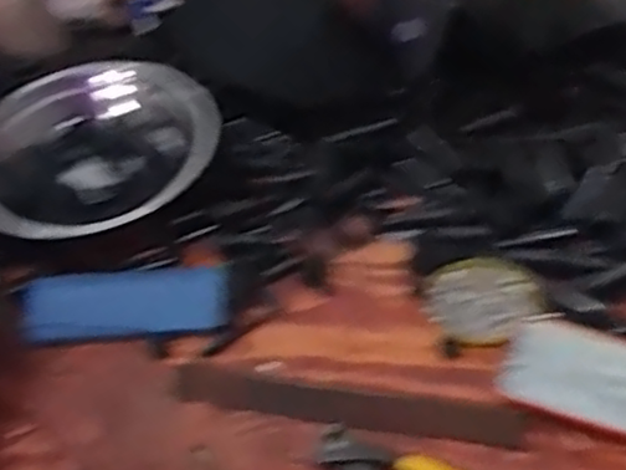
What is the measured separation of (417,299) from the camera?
2.246 feet

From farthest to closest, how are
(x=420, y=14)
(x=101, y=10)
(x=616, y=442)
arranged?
(x=101, y=10)
(x=420, y=14)
(x=616, y=442)

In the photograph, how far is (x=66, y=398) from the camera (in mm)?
652

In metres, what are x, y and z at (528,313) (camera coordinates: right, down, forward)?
(0.173, 0.063, 0.655)

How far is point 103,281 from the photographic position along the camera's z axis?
705 mm

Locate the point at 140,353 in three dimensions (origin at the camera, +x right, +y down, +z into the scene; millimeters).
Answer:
(-141, 97, 672)

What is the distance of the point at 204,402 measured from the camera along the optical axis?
0.636 meters

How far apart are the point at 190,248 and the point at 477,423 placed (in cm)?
30.9

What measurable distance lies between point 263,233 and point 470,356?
0.738ft

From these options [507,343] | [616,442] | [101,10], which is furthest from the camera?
[101,10]

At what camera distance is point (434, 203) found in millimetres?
755

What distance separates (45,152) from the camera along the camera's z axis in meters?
0.825

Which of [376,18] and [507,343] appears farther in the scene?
[376,18]

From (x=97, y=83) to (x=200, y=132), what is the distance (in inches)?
5.58

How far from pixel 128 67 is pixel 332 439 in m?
0.437

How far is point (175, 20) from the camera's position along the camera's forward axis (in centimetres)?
97.5

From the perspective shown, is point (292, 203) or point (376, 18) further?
point (376, 18)

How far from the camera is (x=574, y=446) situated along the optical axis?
0.572 meters

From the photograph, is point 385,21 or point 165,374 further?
point 385,21

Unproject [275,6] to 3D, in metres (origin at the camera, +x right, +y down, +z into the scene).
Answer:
(-0.041, -0.247, 0.887)

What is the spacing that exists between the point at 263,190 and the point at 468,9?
27.7cm

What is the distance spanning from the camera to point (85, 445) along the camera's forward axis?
0.624m

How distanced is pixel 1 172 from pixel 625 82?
63.3cm
